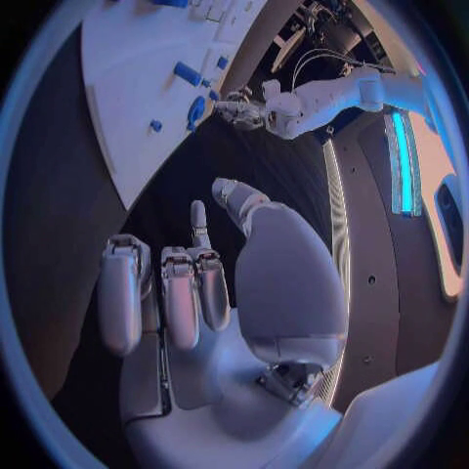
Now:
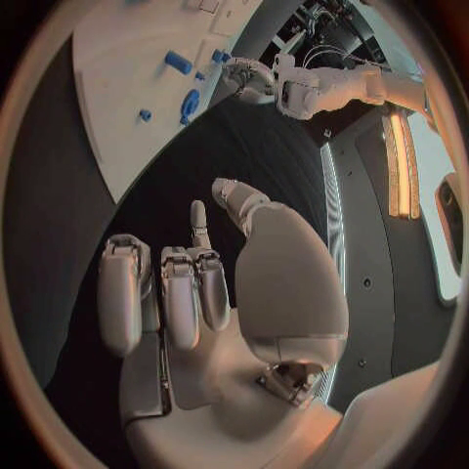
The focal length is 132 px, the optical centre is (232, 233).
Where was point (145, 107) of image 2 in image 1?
[155, 118]
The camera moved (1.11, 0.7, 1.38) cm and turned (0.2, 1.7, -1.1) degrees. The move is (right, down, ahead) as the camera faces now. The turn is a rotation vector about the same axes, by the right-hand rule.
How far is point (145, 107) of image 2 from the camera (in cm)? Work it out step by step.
In image 1: (155, 118)
Lens distortion: too large to triangulate
Depth: about 14.1 cm
